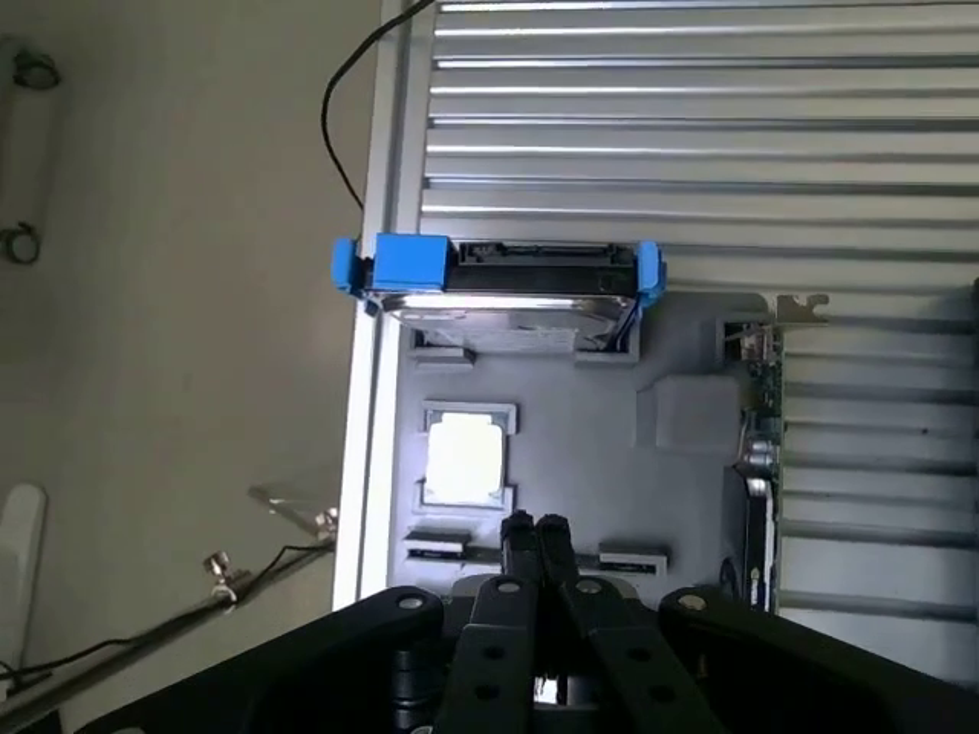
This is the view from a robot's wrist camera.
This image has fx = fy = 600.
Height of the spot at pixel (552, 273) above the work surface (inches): 6.0
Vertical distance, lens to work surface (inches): 14.1
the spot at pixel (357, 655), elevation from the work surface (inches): 10.4
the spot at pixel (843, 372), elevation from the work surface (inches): 0.0
